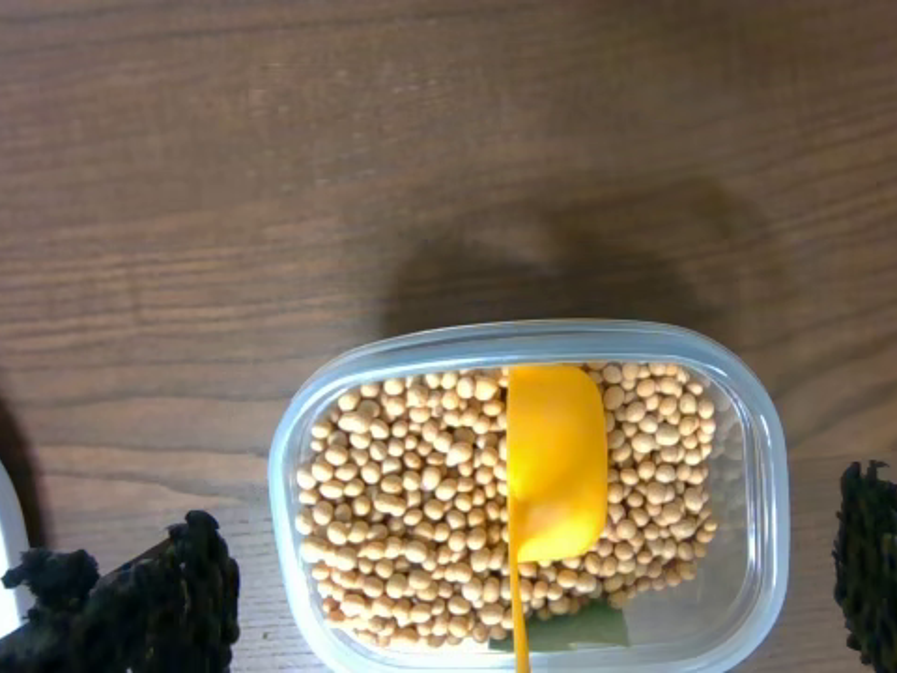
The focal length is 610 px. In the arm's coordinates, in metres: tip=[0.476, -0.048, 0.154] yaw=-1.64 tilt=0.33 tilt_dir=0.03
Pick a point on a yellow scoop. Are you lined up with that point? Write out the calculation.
Yellow scoop: pixel (555, 458)
Going straight down, the gripper lands at: (524, 410)
Error right in the picture ≈ 0.010 m
Error up in the picture ≈ -0.015 m
Picture right, in the arm's axes = (cos(yaw), sin(yaw)) = (cos(-1.64), sin(-1.64)) = (-0.069, -0.998)
Picture up, in the arm's axes = (-sin(yaw), cos(yaw)) = (0.998, -0.069)
Move = error right × picture right + error up × picture up = 0.010 × (-0.069, -0.998) + (-0.015) × (0.998, -0.069) = (-0.016, -0.009) m
Goal = tip + move = (0.476, -0.048) + (-0.016, -0.009) = (0.460, -0.057) m
Length of the move = √((-0.016)² + (-0.009)²) = 0.018 m
Lined up (within 0.02 m)? 0.018 < 0.02, so yes
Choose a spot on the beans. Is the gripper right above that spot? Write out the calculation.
Beans: pixel (404, 488)
Going straight down, the gripper lands at: (524, 410)
Error right in the picture ≈ -0.040 m
Error up in the picture ≈ -0.028 m
Picture right, in the arm's axes = (cos(yaw), sin(yaw)) = (cos(-1.64), sin(-1.64)) = (-0.069, -0.998)
Picture up, in the arm's axes = (-sin(yaw), cos(yaw)) = (0.998, -0.069)
Move = error right × picture right + error up × picture up = -0.040 × (-0.069, -0.998) + (-0.028) × (0.998, -0.069) = (-0.025, 0.042) m
Goal = tip + move = (0.476, -0.048) + (-0.025, 0.042) = (0.451, -0.006) m
Length of the move = √((-0.025)² + 0.042²) = 0.049 m
Lined up (within 0.02 m)? 0.049 ≥ 0.02, so no
